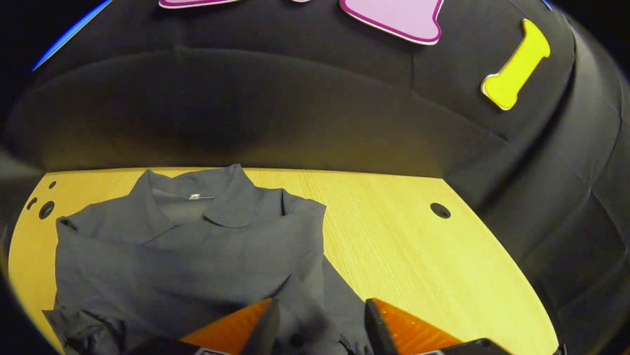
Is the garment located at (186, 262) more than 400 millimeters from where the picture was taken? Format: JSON {"result": false}
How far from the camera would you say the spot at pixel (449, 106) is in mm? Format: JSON {"result_mm": 345}
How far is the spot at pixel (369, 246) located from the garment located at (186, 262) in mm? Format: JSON {"result_mm": 258}
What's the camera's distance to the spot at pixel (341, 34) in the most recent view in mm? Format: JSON {"result_mm": 220}
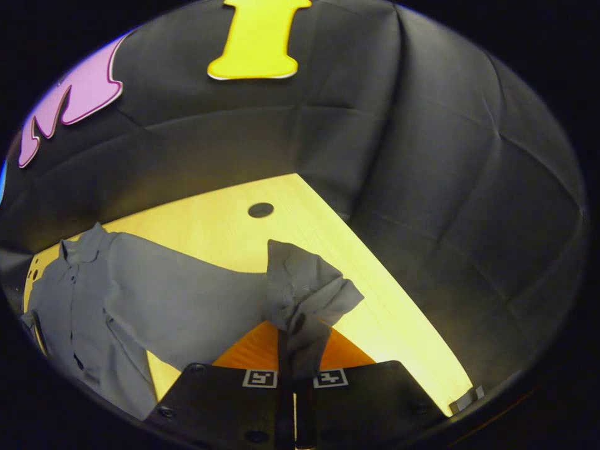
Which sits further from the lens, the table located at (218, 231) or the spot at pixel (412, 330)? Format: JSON {"result": "table located at (218, 231)"}
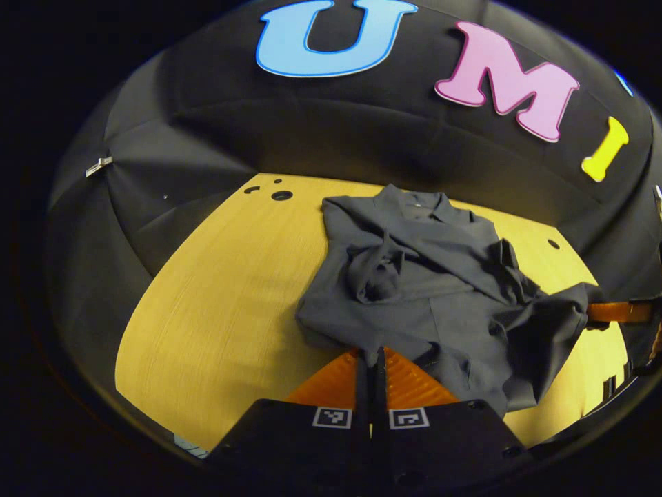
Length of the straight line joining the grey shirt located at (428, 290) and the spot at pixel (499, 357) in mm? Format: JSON {"result_mm": 163}
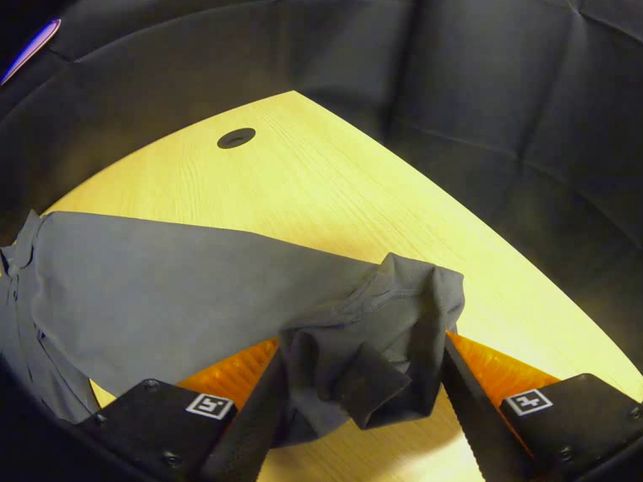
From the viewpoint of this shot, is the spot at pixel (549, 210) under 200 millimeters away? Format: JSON {"result": false}
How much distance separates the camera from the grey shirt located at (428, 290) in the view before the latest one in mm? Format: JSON {"result_mm": 301}
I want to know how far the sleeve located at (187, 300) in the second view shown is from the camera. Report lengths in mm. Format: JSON {"result_mm": 226}
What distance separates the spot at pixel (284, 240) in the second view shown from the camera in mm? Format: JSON {"result_mm": 324}
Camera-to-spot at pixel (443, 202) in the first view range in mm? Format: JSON {"result_mm": 479}
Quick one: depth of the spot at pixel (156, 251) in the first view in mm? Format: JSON {"result_mm": 220}
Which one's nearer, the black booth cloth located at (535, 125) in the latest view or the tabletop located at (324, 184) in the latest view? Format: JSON {"result": "tabletop"}
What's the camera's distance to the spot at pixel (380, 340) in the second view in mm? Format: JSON {"result_mm": 185}
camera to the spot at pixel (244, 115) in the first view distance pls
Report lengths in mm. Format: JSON {"result_mm": 298}
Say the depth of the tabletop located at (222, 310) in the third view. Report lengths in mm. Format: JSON {"result_mm": 286}
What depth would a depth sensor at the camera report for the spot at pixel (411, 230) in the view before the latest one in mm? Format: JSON {"result_mm": 386}
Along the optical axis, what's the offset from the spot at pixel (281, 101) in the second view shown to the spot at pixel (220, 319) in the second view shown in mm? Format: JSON {"result_mm": -129}
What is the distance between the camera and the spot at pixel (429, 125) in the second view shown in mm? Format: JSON {"result_mm": 332}
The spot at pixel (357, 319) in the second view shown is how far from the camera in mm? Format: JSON {"result_mm": 211}
